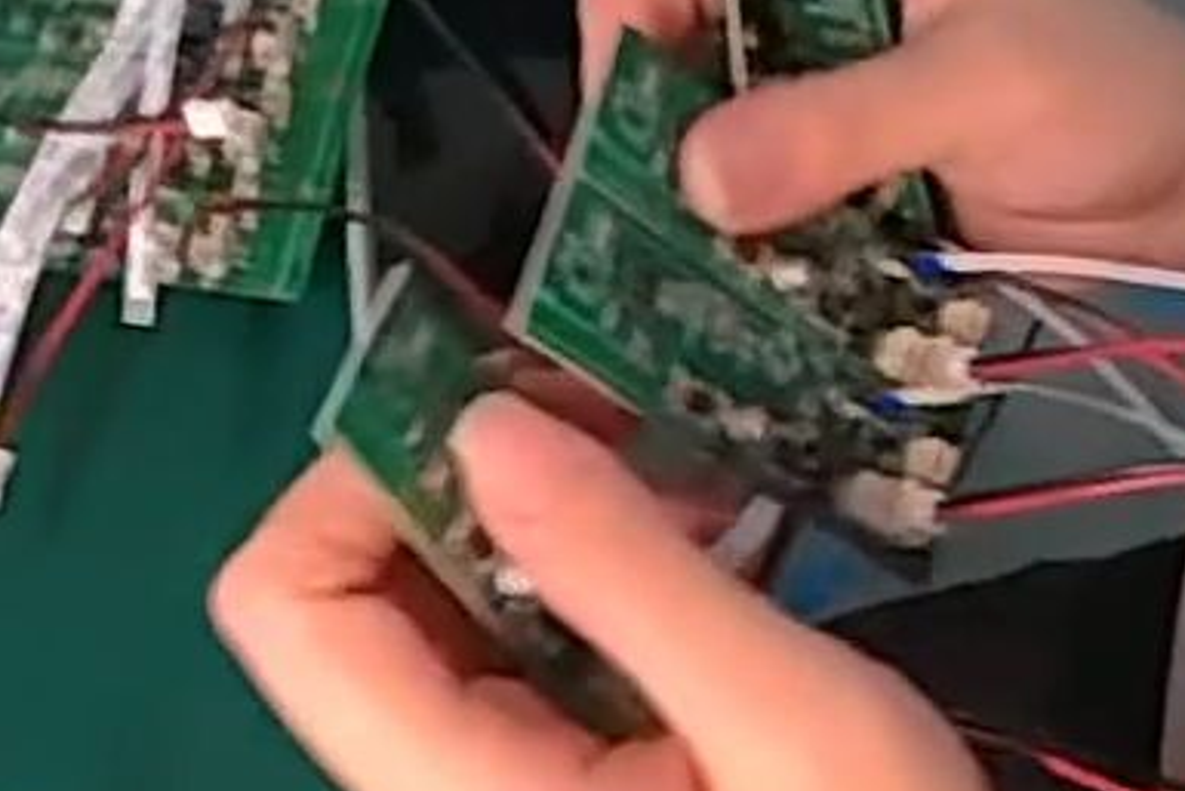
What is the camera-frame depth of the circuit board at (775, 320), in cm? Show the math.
Edge pixels: (558, 170), (963, 456)
True size across the view ≈ 6.6 cm
Size in pixels = sqrt((963 - 558)^2 + (456 - 170)^2) = 496 px
Focal length ≈ 2000 px
Distance from the camera = focal length * true size / size in pixels = 2000 * 6.6 / 496 = 26.6 cm
